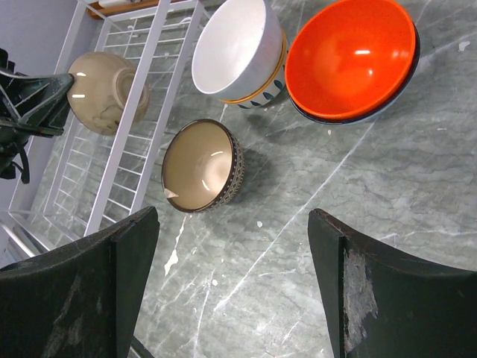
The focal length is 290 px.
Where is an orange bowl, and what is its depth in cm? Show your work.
Pixel: (350, 56)
Opposite edges: (287, 59), (411, 59)
Apparent span = 411 − 287 = 124 px
True span ≈ 11.1 cm
Distance from the camera = focal length × true span ÷ apparent span = 290 × 11.1 ÷ 124 = 26.0 cm
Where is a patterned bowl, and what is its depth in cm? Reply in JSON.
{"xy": [272, 87], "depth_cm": 32.8}
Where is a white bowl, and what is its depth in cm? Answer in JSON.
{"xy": [237, 51], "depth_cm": 31.6}
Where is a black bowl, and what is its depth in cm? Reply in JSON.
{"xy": [388, 102], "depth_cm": 23.8}
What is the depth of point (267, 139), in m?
0.365
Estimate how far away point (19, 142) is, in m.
0.391
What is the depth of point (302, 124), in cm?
34.3
